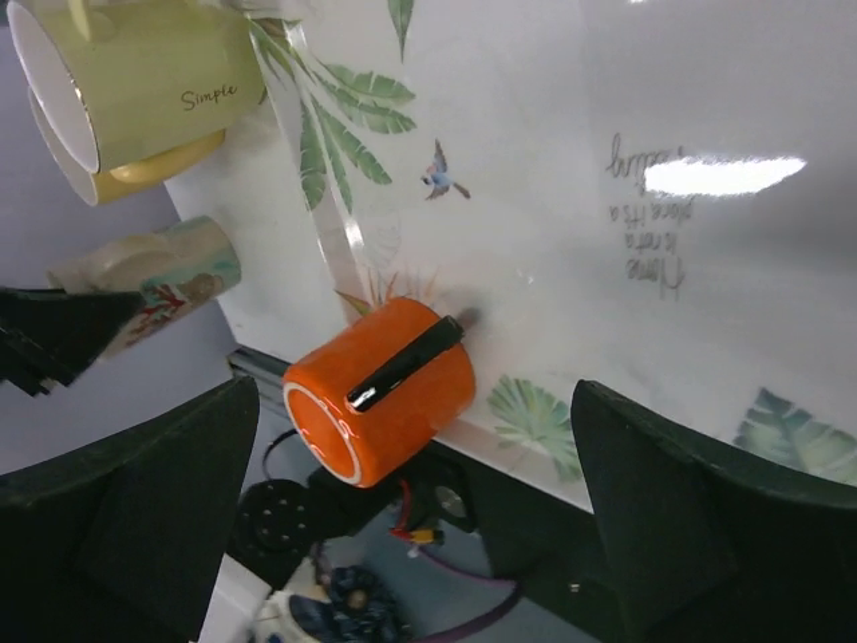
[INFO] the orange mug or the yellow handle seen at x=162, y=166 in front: The orange mug.
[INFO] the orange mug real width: 8.0 centimeters.
